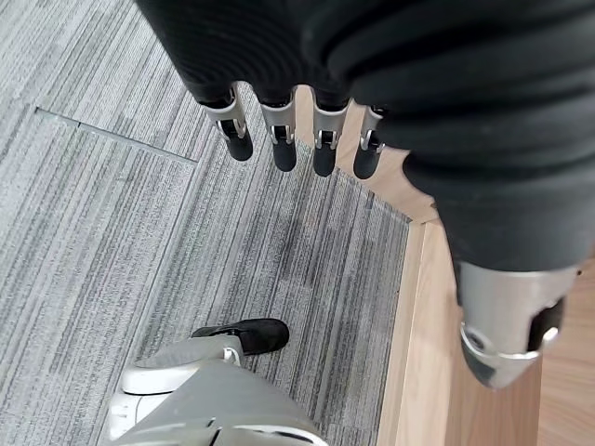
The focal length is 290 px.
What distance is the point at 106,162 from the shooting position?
0.575 metres

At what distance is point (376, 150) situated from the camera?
0.162m

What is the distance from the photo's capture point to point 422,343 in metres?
0.616

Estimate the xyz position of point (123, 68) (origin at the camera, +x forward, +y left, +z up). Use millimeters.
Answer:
(614, 381, 361)

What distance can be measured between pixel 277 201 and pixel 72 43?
0.529 m

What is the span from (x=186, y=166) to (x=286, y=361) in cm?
45.8

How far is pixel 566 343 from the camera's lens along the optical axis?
630 millimetres

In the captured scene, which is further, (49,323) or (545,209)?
(49,323)

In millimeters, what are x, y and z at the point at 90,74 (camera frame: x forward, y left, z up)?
(595, 436, 337)

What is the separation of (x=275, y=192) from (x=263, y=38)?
1.933ft

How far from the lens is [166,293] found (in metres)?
0.561

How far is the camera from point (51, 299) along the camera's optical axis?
0.511 metres

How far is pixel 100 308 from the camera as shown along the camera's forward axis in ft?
1.733

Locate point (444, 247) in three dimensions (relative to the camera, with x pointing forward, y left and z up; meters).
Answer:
(0.674, -0.326, -0.019)

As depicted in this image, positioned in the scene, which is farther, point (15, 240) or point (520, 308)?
point (15, 240)

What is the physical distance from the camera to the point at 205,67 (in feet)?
0.279

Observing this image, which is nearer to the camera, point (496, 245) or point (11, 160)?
point (496, 245)

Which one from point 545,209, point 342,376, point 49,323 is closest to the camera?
point 545,209

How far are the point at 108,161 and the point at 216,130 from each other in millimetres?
221

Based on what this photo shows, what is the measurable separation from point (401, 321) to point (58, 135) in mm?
797

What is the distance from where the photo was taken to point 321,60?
0.070 meters

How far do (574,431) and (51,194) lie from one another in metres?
1.106

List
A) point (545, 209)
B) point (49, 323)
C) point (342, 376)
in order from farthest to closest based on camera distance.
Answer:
point (342, 376), point (49, 323), point (545, 209)
